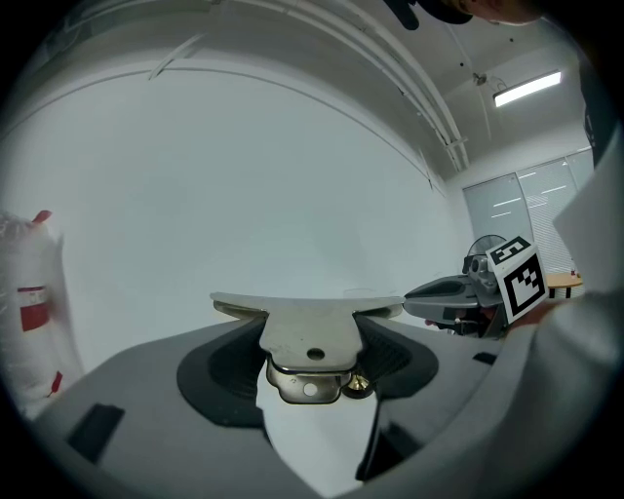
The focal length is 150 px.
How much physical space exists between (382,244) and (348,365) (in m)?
0.732

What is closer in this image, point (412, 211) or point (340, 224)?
point (340, 224)

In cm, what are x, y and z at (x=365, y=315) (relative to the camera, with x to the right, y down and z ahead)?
(3.7, 4.8, 9.6)

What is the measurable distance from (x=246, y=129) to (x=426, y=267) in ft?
4.689

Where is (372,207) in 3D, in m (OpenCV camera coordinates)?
(0.307, -0.204, 0.702)

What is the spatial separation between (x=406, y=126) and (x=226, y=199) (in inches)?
94.27

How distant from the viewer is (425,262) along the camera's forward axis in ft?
3.304

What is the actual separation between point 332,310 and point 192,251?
38.8 centimetres

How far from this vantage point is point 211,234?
342 mm

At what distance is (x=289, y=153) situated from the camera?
19.40 inches

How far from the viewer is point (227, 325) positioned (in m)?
0.069

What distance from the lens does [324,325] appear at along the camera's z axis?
82 millimetres

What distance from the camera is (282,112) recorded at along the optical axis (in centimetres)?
49.9

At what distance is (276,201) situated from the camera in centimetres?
44.8

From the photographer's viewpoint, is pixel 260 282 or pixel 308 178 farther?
pixel 308 178

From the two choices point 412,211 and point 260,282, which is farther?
point 412,211

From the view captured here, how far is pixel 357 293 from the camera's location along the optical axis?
22.66 inches

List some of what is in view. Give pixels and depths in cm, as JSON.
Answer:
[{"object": "clip", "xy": [304, 335], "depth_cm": 7.4}]
